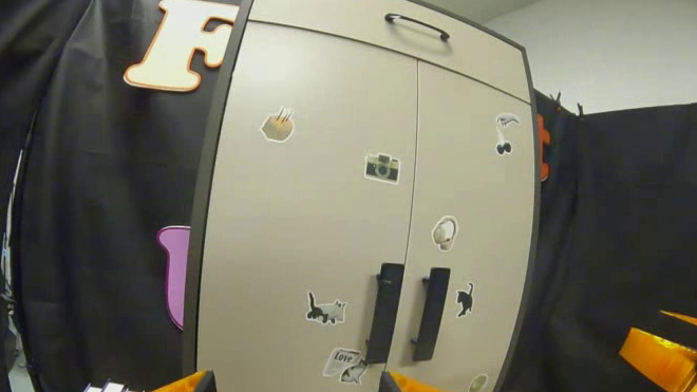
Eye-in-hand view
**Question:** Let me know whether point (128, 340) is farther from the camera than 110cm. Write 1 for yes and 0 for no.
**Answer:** 0

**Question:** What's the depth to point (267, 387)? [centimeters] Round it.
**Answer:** 35cm

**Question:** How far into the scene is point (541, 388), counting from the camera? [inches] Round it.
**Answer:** 44in

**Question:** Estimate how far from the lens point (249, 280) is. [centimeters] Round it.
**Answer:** 36cm

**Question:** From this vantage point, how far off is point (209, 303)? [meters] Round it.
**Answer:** 0.34m

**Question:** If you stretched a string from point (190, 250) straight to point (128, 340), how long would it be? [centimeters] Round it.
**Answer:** 49cm

